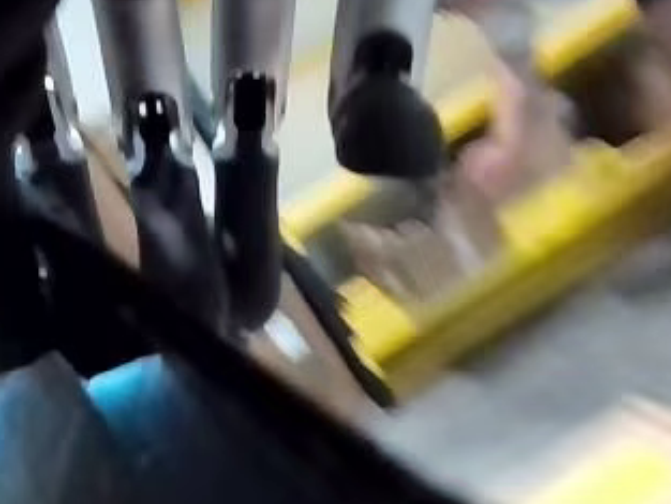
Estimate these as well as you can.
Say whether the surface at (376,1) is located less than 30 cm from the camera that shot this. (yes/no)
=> Yes
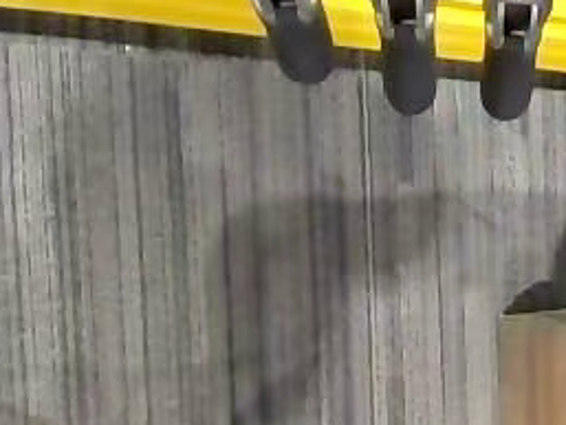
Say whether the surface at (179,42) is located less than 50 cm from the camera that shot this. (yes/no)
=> No
